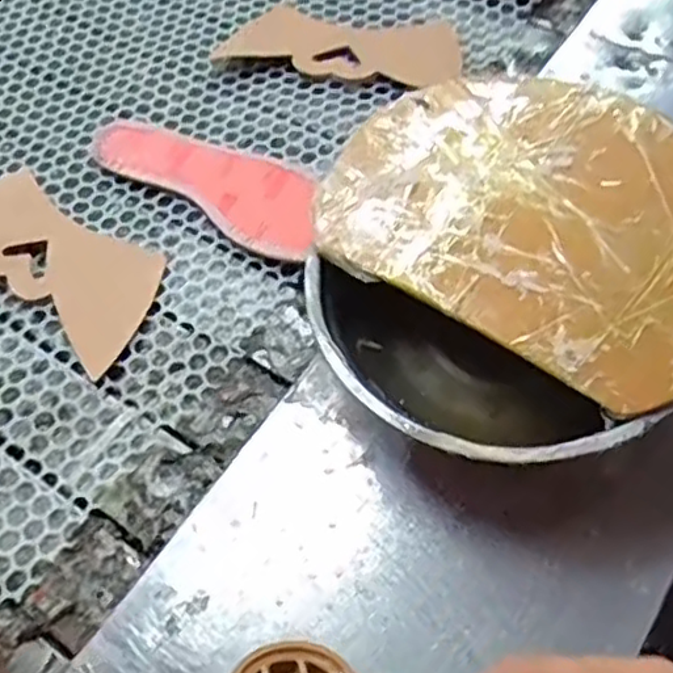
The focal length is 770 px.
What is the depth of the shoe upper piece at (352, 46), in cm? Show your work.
Endpoints: (216, 48), (461, 73)
Actual span ~ 21.0 cm
Span in the image = sqrt((461 - 216)**2 + (73 - 48)**2) = 246 px
Depth = focal length * actual span / span in the image = 770 * 21.0 / 246 = 65.7 cm
